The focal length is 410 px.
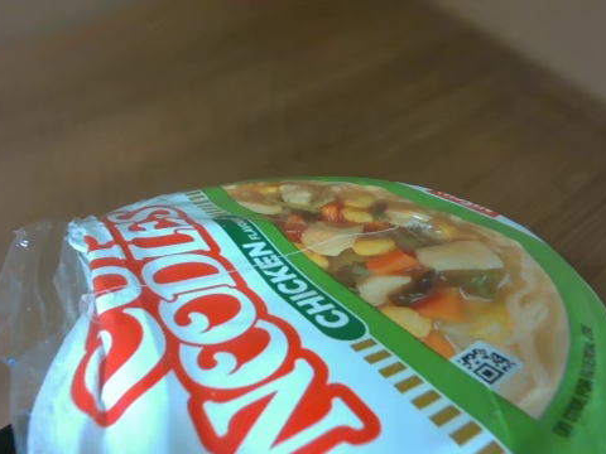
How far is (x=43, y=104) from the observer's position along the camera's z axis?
0.302m

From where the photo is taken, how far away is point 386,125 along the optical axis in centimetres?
31.5

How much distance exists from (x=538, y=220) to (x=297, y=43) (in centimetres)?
24.8

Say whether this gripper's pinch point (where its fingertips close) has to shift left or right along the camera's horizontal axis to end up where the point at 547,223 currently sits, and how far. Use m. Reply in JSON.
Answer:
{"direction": "right", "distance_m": 0.163}

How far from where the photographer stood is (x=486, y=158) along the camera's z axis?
0.990ft

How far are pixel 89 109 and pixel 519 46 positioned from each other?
0.388m

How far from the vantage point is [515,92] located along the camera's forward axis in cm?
35.0

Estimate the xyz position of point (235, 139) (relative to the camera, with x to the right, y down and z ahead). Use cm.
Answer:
(-4.9, -6.3, 29.5)

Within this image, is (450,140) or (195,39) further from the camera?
(195,39)

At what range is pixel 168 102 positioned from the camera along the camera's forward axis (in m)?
0.313

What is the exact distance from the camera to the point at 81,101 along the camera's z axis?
307 millimetres

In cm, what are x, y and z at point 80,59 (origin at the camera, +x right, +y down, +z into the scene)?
(-18.4, -13.8, 33.5)

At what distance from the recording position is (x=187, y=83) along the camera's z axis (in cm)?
32.7

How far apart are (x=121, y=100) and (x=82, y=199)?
9.7cm

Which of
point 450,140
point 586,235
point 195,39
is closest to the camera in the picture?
point 586,235

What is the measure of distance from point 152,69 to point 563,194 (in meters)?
0.328

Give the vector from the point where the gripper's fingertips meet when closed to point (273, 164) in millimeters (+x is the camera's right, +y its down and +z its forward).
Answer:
(-21, -78, 189)

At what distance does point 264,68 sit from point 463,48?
0.191 m

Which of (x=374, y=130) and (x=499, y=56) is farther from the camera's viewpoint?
(x=499, y=56)

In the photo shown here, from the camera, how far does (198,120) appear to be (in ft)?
0.998

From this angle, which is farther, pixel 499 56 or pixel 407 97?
pixel 499 56

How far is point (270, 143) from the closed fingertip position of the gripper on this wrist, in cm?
22.3

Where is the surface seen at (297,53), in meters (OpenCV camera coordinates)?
(-0.005, -0.153, 0.359)

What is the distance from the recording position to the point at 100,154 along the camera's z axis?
0.278 m

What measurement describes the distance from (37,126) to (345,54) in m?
0.253

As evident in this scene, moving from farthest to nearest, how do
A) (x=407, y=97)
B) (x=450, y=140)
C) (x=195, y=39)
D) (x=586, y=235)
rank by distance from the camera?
(x=195, y=39) > (x=407, y=97) > (x=450, y=140) > (x=586, y=235)
